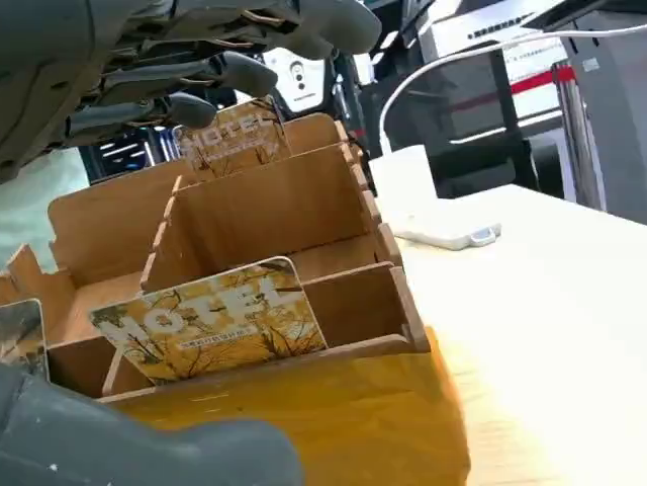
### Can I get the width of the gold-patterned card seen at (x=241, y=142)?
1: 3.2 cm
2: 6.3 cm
1

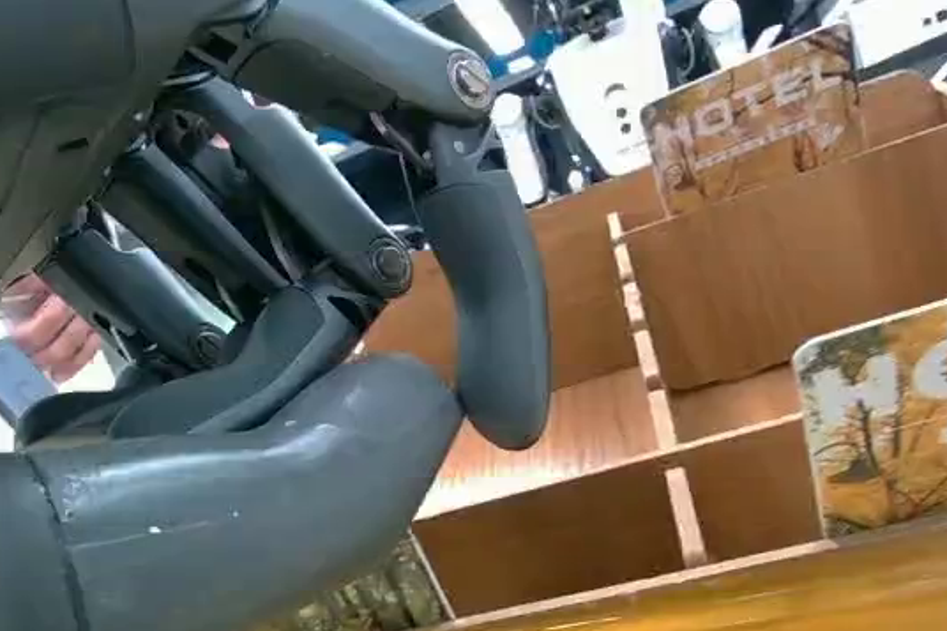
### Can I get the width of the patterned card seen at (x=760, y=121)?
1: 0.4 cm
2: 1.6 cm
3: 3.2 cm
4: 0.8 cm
3

